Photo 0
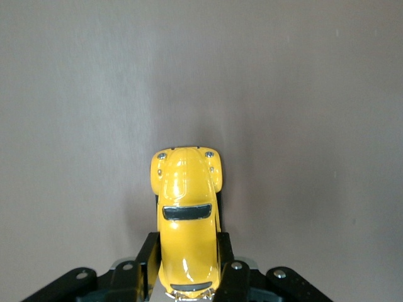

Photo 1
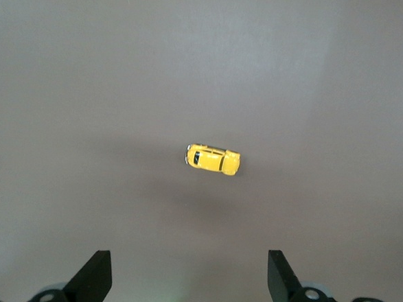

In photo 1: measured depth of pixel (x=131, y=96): 52.6 centimeters
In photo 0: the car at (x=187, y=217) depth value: 14.3 centimeters
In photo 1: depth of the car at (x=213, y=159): 51.3 centimeters
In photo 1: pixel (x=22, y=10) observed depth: 50.2 centimeters
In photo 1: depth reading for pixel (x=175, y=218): 57.9 centimeters
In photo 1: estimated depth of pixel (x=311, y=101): 51.1 centimeters
